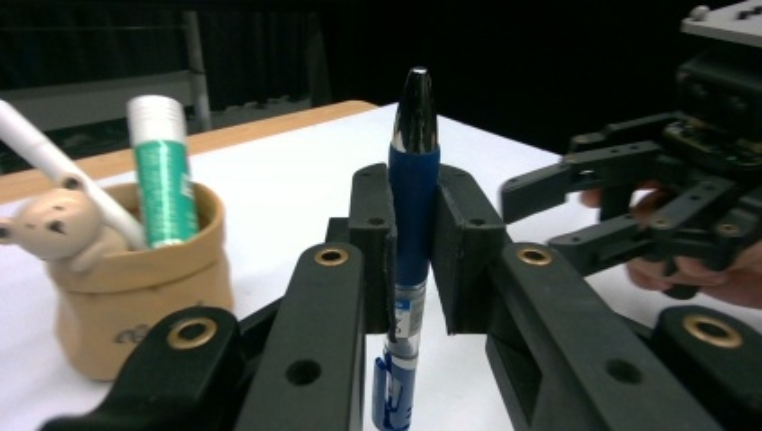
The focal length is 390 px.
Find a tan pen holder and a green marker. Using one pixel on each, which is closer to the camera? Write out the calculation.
Tan pen holder: pixel (141, 284), depth: about 16.9 cm
Green marker: pixel (155, 112), depth: about 19.8 cm
Comparison: 16.9 < 19.8
Answer: tan pen holder
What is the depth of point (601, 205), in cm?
23.4
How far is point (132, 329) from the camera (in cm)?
17.8
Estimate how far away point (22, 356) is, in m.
0.202
